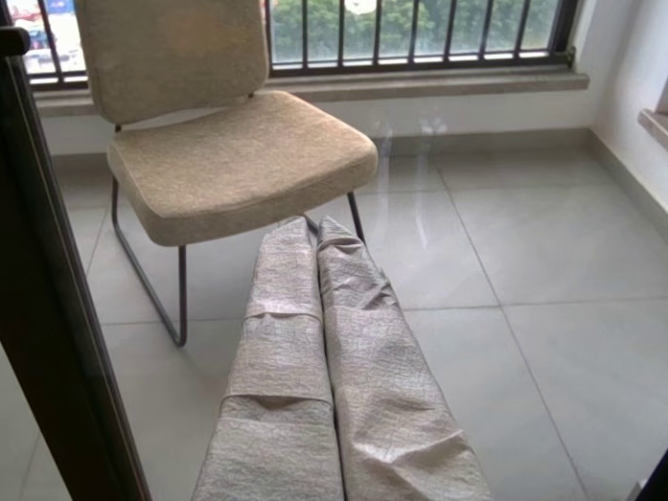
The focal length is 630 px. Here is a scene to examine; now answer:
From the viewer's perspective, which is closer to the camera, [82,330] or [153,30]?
[82,330]

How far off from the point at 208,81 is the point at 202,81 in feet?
0.060

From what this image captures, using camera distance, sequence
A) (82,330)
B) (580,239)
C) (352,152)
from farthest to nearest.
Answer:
(580,239), (352,152), (82,330)

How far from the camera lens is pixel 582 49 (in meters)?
2.273

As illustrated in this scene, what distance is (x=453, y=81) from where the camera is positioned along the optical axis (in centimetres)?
225.4

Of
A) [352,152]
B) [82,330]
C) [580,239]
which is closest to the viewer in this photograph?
[82,330]

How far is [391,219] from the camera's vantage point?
2.038 m

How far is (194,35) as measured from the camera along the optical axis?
68.23 inches

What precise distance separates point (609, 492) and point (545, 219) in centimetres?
93.5

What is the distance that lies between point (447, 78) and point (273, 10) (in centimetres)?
64.4

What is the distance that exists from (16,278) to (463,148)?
1928mm

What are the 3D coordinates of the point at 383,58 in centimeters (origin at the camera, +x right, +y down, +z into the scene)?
(16.9, -67.3, 227.9)

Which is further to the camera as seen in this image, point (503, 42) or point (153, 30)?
point (503, 42)

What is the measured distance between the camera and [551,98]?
232.9cm

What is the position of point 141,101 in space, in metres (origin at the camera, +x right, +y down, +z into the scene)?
(-0.539, -0.416, 1.717)

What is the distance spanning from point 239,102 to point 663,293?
1310 mm

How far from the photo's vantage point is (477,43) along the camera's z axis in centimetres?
229.5

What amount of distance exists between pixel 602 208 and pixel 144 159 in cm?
143.6

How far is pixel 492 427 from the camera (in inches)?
57.29

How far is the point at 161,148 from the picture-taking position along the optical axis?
5.374ft

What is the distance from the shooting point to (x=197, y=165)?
1.564 m

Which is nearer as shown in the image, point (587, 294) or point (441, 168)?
point (587, 294)

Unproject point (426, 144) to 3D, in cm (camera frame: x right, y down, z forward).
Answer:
(32.7, -38.2, 235.3)
